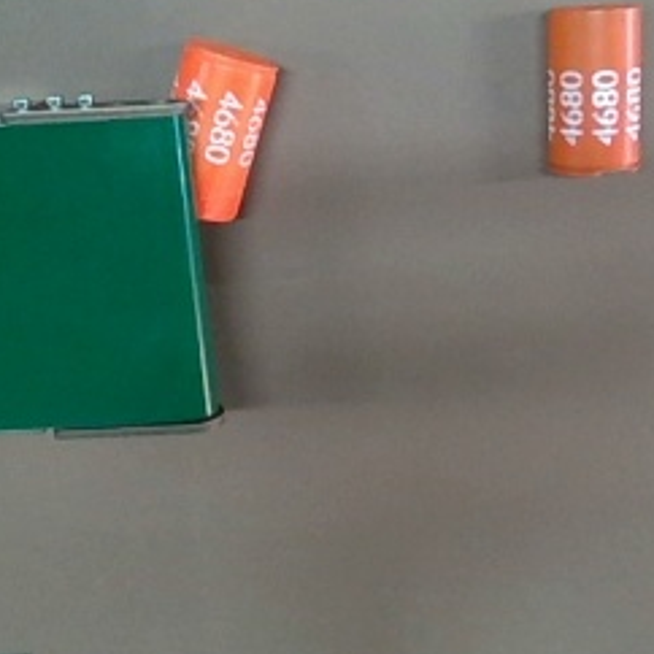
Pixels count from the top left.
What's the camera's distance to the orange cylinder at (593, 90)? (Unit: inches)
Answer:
19.6
